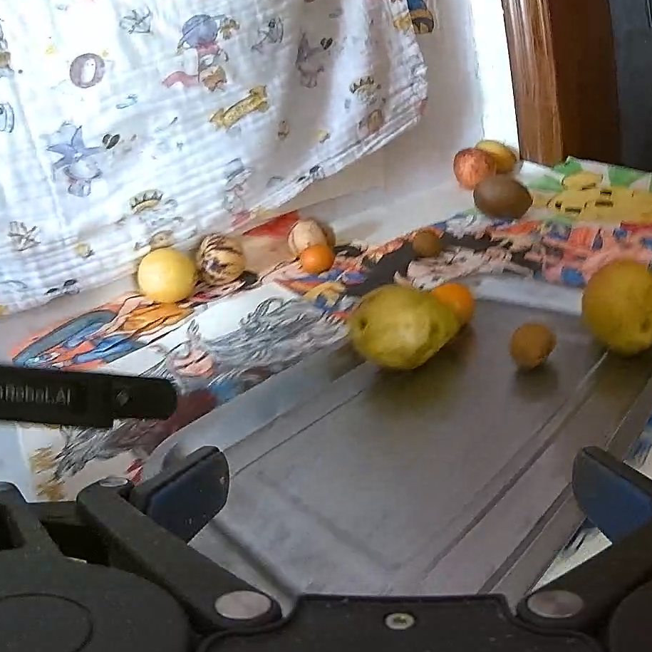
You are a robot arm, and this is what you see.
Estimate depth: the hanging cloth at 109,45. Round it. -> 40 cm
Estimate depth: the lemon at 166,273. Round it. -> 47 cm
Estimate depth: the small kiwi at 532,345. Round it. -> 30 cm
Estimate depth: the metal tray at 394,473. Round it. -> 25 cm
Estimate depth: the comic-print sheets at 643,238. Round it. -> 44 cm
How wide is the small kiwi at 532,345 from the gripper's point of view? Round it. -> 3 cm
